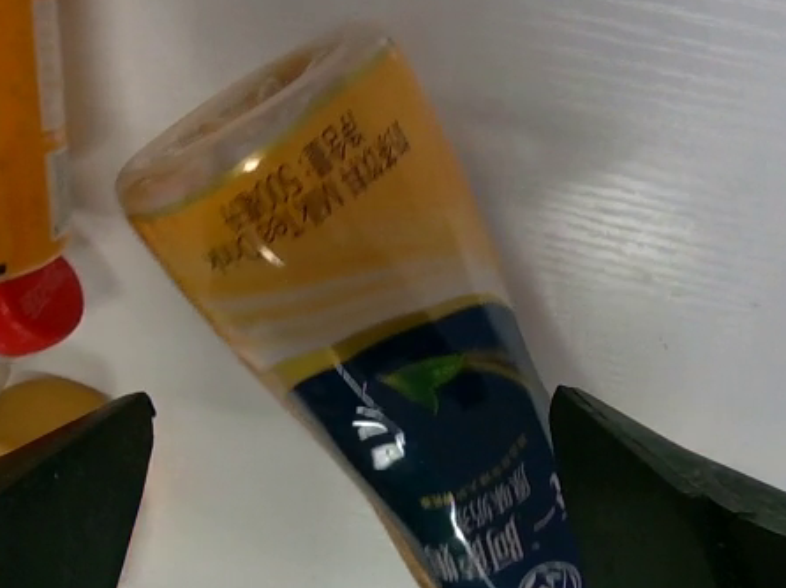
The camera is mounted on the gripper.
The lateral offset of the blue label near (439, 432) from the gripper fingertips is 0.02 metres to the right.
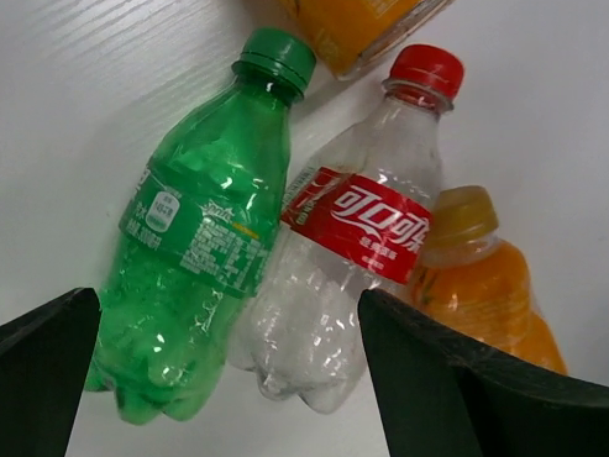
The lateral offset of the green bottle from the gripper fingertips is 0.01 metres to the left.
